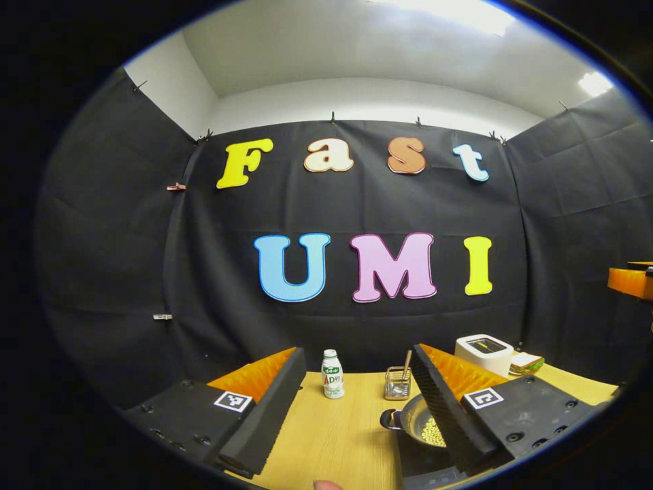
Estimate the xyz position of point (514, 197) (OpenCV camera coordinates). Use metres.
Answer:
(1.012, -0.312, 0.832)

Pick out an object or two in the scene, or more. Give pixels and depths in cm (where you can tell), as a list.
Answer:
- spoon [406, 364]
- small bottle [332, 373]: 52.2 cm
- steel pot [417, 425]
- black induction cooktop [415, 464]
- wooden table [335, 435]

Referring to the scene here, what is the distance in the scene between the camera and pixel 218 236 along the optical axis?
0.940 metres

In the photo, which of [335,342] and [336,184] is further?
[336,184]

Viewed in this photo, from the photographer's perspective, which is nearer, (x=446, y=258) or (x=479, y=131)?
(x=446, y=258)

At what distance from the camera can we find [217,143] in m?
1.061

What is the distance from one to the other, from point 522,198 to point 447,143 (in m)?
0.544

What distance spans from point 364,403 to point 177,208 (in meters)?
1.239

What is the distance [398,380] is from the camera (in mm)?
475

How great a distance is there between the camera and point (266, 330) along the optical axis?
84.6 centimetres

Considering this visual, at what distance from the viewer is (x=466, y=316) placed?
0.762 metres

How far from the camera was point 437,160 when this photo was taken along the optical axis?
928 mm

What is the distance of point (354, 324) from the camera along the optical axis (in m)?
0.836

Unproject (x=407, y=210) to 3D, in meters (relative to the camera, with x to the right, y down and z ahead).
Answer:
(0.353, -0.174, 0.896)

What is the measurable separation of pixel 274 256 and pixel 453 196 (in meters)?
0.879

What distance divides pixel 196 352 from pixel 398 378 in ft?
2.947

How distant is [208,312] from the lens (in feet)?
2.832
